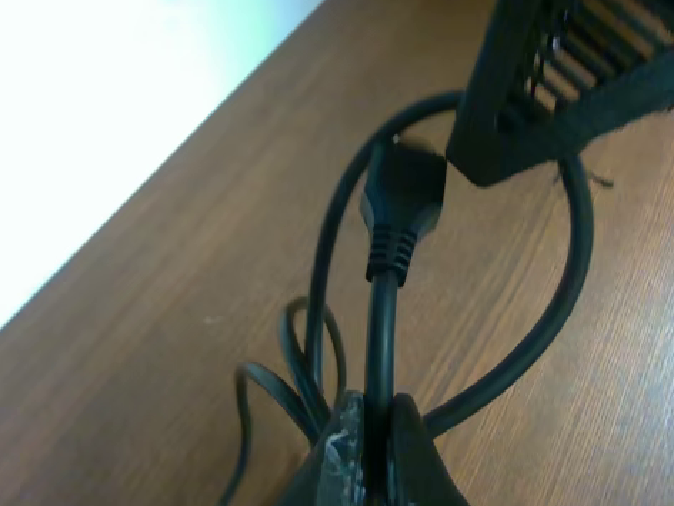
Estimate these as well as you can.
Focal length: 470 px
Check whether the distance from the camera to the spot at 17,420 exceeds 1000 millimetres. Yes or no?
No.
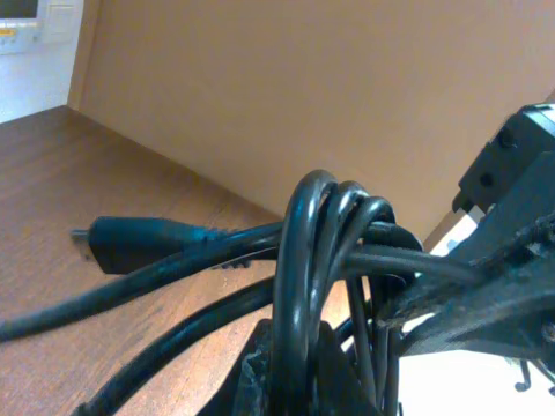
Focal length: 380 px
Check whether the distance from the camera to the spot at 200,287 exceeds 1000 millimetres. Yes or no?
No.
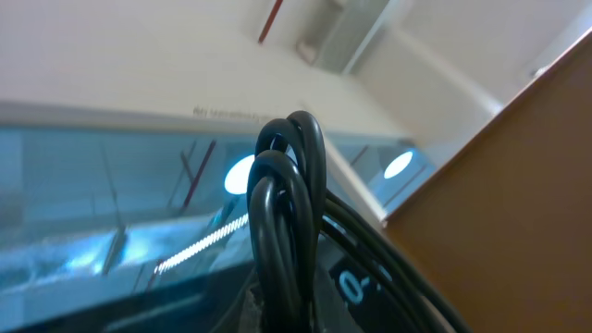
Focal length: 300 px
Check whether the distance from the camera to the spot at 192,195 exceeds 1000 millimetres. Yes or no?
Yes.
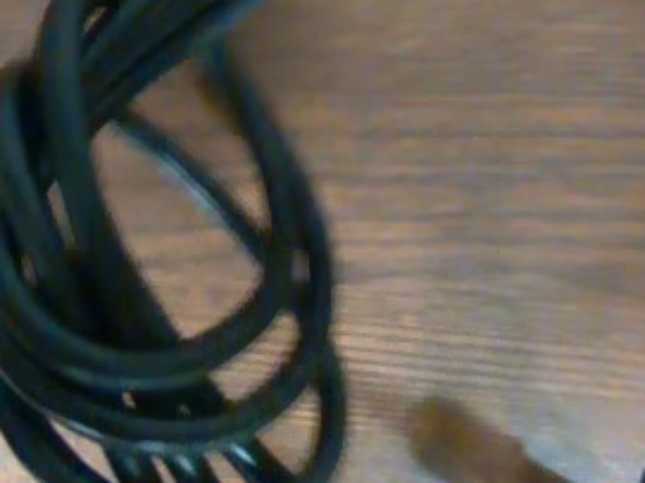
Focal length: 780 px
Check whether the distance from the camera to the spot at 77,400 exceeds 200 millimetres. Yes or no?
No.
